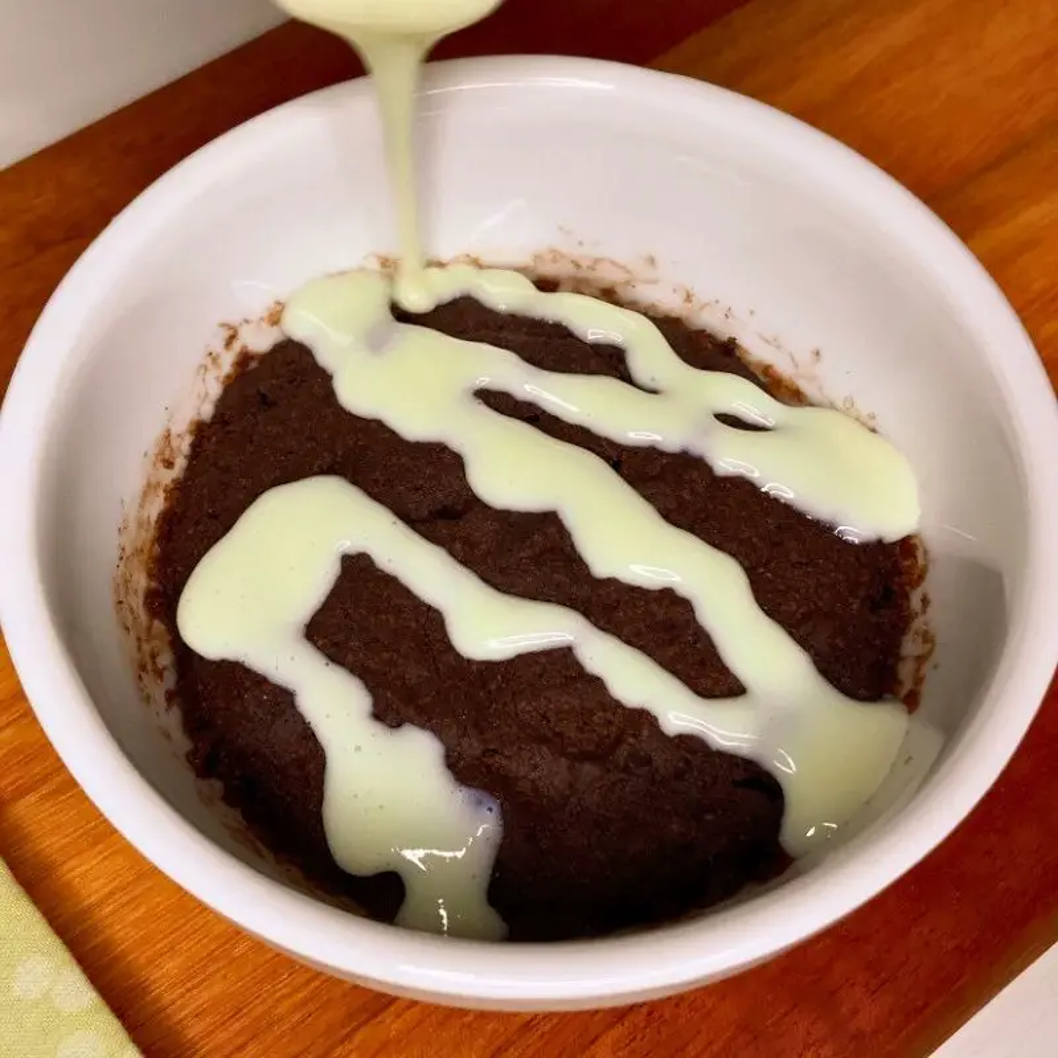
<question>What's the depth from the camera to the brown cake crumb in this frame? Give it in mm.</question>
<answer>245 millimeters</answer>
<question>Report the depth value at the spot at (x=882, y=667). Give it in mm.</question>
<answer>256 millimeters</answer>
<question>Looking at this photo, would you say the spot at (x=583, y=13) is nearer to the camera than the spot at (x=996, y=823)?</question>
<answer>no</answer>
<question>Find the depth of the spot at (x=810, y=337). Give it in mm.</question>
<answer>278 millimeters</answer>
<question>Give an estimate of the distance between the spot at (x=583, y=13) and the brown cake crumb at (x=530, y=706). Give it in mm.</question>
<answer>121 millimeters</answer>
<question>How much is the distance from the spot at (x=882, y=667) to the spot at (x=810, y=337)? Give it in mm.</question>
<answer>52 millimeters</answer>
